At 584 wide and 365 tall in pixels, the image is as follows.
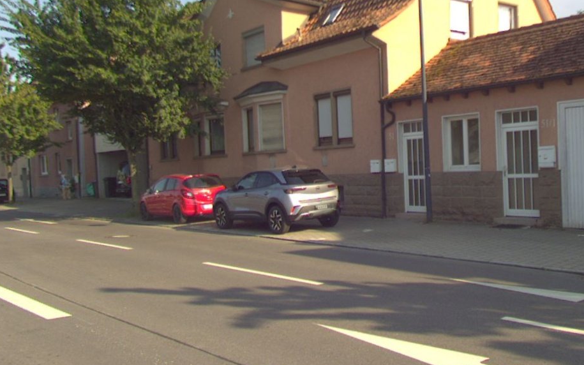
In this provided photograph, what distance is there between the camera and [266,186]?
15482 mm

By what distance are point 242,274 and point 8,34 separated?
1672cm

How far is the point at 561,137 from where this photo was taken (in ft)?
41.2

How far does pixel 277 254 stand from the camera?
12.0 m

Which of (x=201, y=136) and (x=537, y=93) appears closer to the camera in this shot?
(x=537, y=93)

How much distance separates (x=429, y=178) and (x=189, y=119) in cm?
1351

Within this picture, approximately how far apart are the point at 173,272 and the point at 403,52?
31.9ft

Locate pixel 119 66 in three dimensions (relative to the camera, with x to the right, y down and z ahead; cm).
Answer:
(-567, -375, 2170)

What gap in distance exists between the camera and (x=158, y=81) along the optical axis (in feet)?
66.7

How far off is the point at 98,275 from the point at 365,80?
9.71 metres

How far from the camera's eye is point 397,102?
16.1 meters

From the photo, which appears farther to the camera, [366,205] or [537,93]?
[366,205]

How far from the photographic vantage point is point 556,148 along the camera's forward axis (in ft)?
41.4

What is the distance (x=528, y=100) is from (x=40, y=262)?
1010 centimetres

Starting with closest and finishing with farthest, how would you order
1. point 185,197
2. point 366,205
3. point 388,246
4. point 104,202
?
1. point 388,246
2. point 366,205
3. point 185,197
4. point 104,202

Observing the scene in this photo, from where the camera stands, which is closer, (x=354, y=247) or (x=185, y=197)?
(x=354, y=247)

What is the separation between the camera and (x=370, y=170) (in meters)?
17.3

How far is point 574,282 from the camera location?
798 centimetres

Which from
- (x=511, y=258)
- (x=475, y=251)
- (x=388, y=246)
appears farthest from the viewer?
(x=388, y=246)

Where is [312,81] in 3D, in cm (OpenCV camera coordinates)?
(64, -300, 1936)

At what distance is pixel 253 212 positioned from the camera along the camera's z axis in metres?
15.9

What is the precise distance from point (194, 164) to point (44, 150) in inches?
549

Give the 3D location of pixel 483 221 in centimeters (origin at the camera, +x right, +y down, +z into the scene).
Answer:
(438, 88, 1424)
